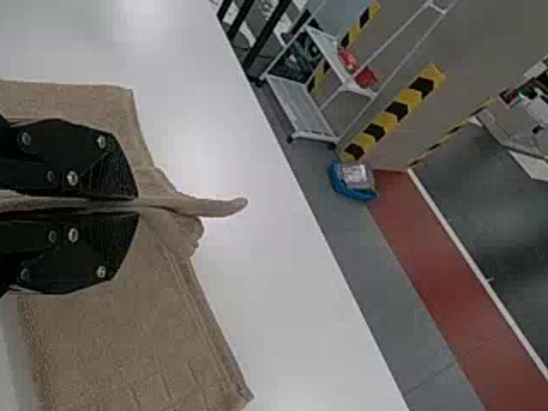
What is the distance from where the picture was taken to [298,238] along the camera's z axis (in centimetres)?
56.4

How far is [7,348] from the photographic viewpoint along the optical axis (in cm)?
29.0

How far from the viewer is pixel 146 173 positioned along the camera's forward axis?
441mm

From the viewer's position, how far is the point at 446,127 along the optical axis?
8.559 feet

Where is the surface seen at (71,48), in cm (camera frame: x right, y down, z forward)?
(-30.1, -23.3, 53.7)

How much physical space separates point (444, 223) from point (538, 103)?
18.875 feet

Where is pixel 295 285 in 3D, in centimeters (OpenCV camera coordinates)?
(2.8, 10.8, 50.6)

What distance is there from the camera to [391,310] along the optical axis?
1.913 metres

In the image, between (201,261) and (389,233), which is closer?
(201,261)

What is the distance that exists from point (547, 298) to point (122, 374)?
3.865 metres

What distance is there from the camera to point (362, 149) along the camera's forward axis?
245.2 cm

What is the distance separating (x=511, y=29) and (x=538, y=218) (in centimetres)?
340.7

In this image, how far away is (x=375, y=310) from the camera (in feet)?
6.058

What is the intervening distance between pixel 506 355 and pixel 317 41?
2.233 m

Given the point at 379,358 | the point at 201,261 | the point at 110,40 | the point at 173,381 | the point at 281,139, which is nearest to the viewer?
the point at 173,381

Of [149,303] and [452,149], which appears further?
[452,149]

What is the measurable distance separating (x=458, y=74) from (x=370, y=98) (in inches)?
19.28

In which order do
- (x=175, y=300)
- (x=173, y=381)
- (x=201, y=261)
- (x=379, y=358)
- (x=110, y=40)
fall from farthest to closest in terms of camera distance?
(x=110, y=40) → (x=379, y=358) → (x=201, y=261) → (x=175, y=300) → (x=173, y=381)

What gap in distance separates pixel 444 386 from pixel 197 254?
183.5 cm

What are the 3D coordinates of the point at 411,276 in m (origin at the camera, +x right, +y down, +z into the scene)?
(0.814, 0.421, 2.223)

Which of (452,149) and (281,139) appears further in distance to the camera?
(452,149)

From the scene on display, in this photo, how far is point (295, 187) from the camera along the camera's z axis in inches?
24.94

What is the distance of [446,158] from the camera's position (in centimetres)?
393.6
